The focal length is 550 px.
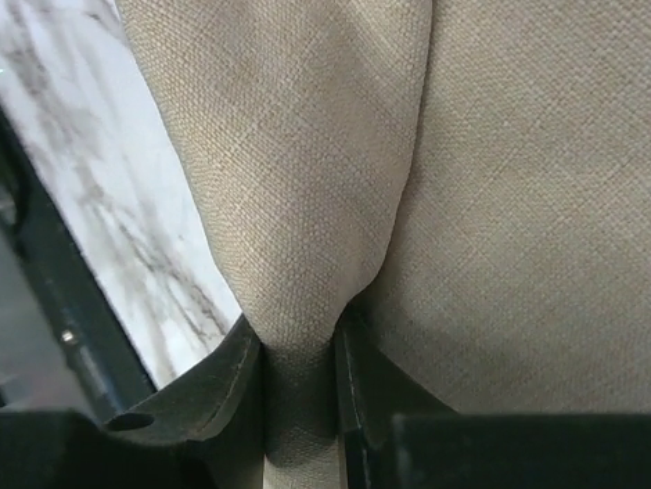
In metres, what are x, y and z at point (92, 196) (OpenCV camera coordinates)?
(-0.117, -0.024, 0.271)

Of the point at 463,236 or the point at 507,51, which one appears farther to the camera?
the point at 463,236

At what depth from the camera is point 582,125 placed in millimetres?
93

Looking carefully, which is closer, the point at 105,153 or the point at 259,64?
the point at 259,64

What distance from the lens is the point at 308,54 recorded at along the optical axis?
0.11 m

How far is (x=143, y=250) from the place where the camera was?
0.25m

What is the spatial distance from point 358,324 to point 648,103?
0.07 meters

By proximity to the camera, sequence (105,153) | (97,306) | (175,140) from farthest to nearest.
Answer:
(97,306), (105,153), (175,140)

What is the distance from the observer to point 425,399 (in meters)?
0.08

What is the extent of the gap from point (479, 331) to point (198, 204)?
6.9 cm

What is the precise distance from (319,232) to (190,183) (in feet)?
0.10

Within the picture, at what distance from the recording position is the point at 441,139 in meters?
0.12

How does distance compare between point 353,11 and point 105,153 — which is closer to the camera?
point 353,11

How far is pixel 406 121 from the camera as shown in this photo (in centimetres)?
11.5

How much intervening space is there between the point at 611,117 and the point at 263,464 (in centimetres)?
9.9

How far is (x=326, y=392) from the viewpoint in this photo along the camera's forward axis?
123mm

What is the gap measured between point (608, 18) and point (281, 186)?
0.06 m

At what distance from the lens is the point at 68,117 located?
26.1cm

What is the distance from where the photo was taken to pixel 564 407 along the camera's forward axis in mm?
114

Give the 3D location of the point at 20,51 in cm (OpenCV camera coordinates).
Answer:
(-15.9, -10.0, 28.1)

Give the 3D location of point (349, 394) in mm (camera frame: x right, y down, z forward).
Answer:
(4, 24, 87)

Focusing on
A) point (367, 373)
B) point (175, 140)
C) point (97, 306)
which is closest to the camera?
point (367, 373)

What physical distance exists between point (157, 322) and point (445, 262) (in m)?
0.18
